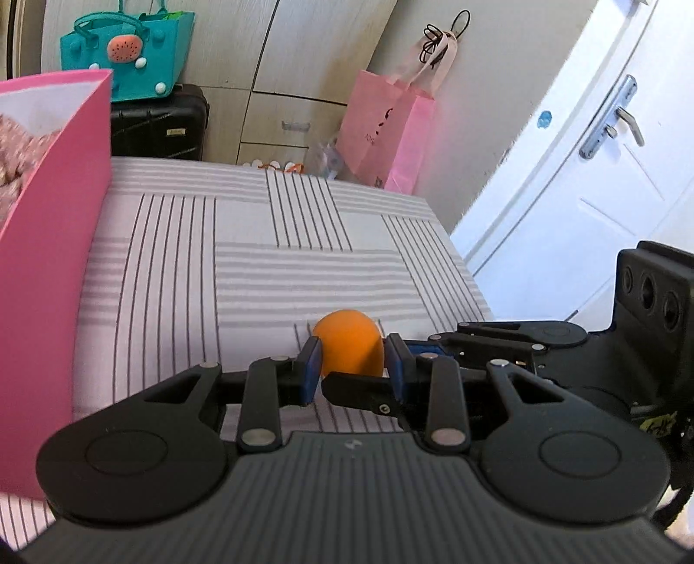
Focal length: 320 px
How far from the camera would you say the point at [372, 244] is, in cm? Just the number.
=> 32
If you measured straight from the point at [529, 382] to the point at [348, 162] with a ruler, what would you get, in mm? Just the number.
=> 826
